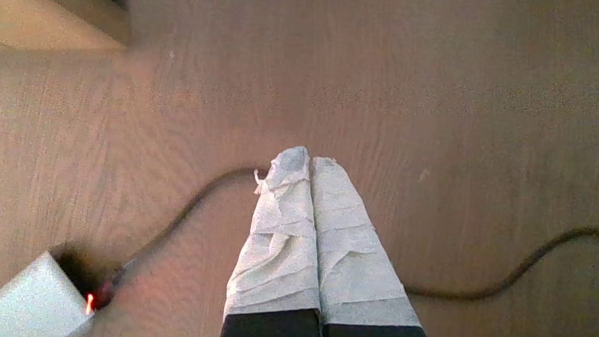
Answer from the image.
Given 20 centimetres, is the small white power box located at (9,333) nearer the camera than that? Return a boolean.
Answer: False
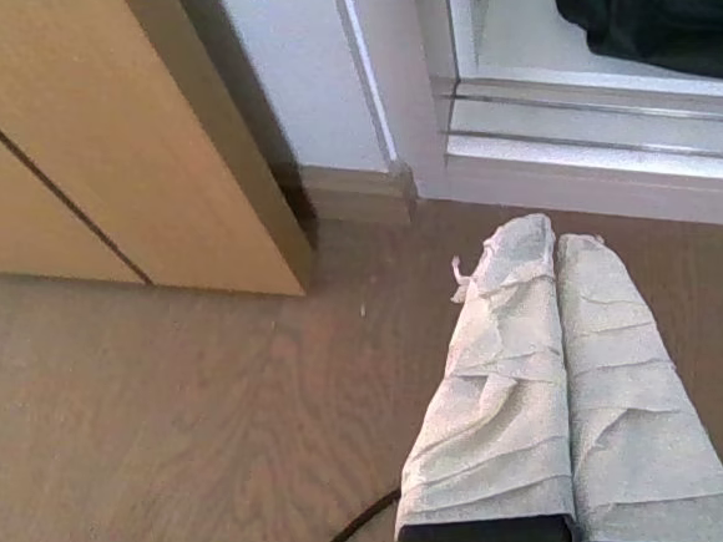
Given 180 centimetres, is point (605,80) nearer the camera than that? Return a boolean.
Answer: True
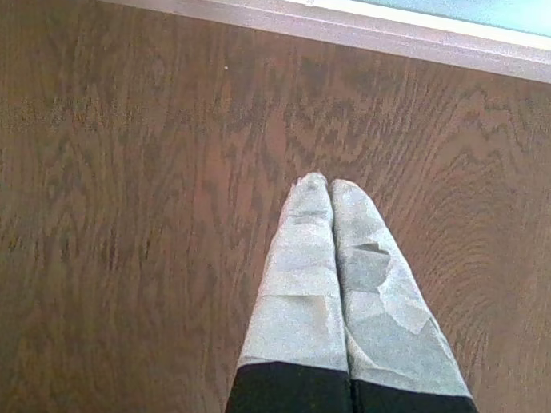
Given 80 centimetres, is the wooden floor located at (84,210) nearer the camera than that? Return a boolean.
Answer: True
